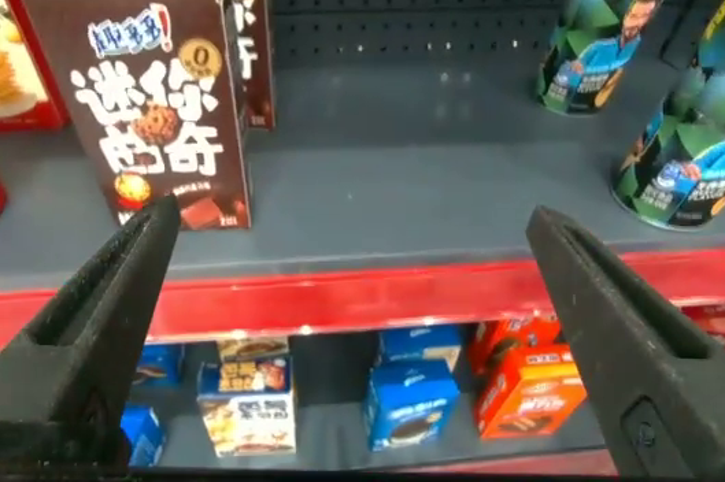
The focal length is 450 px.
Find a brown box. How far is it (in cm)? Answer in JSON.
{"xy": [143, 56], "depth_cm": 22.5}
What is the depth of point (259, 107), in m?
0.384
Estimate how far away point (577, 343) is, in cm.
10.0
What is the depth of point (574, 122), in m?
0.411
